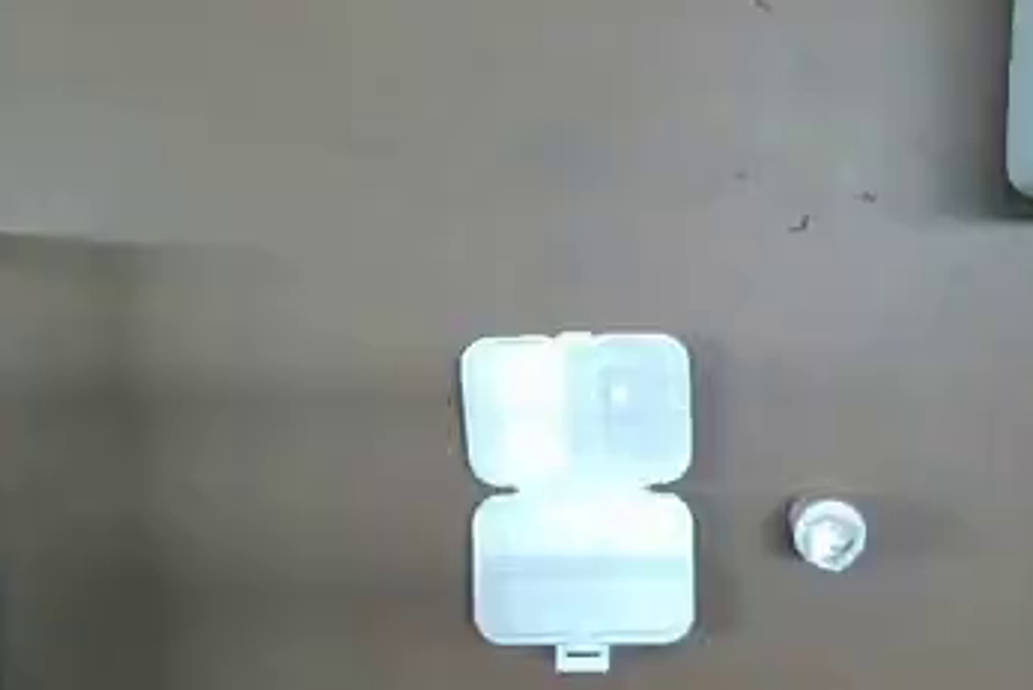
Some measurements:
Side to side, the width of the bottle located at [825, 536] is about 1.5 in.
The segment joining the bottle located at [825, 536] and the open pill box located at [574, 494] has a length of 5.0 in.
